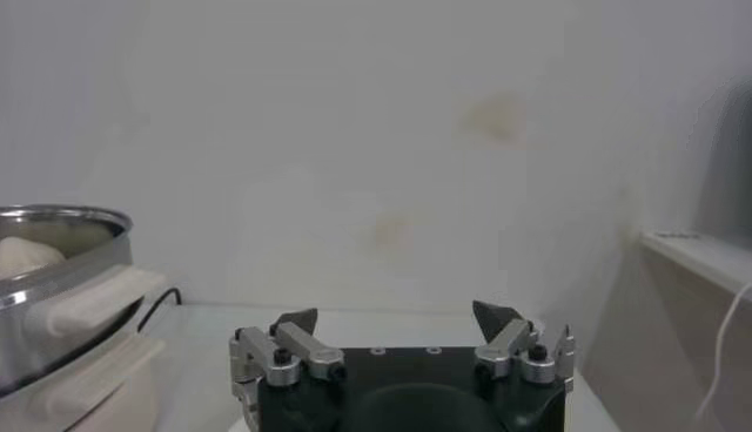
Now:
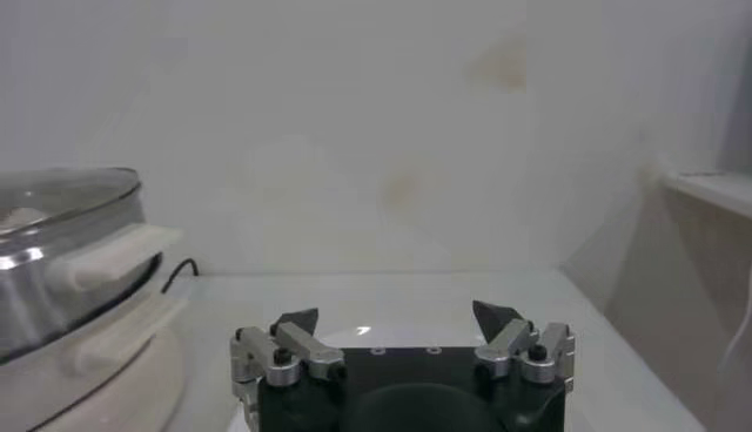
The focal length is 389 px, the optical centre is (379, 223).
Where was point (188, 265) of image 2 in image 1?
[172, 295]
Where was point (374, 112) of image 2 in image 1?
[366, 156]
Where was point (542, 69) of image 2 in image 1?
[528, 127]
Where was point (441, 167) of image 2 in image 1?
[428, 213]
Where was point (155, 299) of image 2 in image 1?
[134, 340]
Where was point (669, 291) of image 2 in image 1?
[646, 346]
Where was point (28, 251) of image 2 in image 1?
[13, 296]
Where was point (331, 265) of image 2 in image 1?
[315, 301]
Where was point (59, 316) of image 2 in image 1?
[36, 358]
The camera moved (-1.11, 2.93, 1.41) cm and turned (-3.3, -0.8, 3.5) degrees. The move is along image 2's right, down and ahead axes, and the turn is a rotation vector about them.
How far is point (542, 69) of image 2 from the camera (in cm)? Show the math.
In image 1: (528, 127)
Lens distortion: small
Corrected for the turn = (528, 127) rotated by (3.3, 0.8, -3.5) degrees = (530, 93)
Parallax in y = 93 - 69 = 24 px
Pixels from centre = 93 - 223 = -130 px
Depth = (focal length · move down - pixels from centre · move ahead) / parallax = (389 · 2.93 - (-130) · 1.41) / 24 = (1139.77 - (-183.3)) / 24 = 1323.07 / 24 = 55.1 cm
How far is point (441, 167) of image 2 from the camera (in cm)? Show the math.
In image 1: (428, 213)
Lens distortion: small
Corrected for the turn = (428, 213) rotated by (3.3, 0.8, -3.5) degrees = (432, 187)
Parallax in y = 187 - 167 = 20 px
Pixels from centre = 187 - 223 = -36 px
Depth = (focal length · move down - pixels from centre · move ahead) / parallax = (389 · 2.93 - (-36) · 1.41) / 20 = (1139.77 - (-50.76)) / 20 = 1190.53 / 20 = 59.5 cm
